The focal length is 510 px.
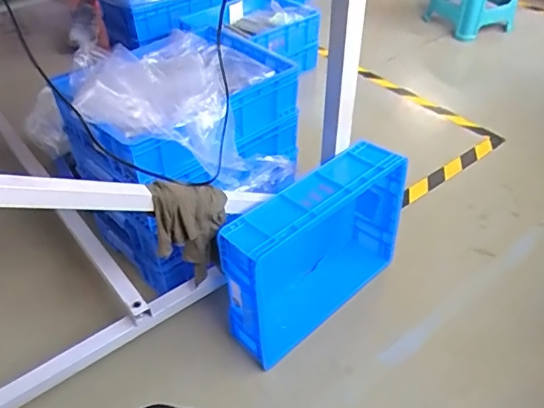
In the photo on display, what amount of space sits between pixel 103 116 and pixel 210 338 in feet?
1.550

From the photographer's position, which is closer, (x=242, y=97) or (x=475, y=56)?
(x=242, y=97)

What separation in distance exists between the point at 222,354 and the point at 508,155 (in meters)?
0.997

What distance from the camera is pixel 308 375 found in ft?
3.157

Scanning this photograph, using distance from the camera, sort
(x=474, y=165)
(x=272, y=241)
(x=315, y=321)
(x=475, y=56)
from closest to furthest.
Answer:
(x=272, y=241) → (x=315, y=321) → (x=474, y=165) → (x=475, y=56)

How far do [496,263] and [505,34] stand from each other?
132.2 centimetres

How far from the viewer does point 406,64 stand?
75.14 inches

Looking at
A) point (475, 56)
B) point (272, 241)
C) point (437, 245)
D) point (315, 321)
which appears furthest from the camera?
point (475, 56)

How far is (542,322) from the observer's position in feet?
3.433

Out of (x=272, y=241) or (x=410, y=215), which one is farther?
(x=410, y=215)

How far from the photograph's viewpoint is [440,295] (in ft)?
3.618

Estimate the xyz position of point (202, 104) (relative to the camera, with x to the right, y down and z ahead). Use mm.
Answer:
(-115, -166, 857)

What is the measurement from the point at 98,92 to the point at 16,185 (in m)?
0.263

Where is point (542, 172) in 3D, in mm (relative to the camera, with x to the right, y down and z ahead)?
(735, -85, 1394)

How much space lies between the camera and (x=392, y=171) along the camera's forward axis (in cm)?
97.9

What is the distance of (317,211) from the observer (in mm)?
864

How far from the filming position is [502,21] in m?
2.032

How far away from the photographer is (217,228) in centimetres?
86.0

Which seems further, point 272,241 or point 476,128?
point 476,128

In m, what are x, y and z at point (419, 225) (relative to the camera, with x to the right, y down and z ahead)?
(0.370, 0.053, 1.289)

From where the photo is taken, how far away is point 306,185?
3.100 ft

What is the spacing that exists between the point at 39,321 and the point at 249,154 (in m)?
0.566
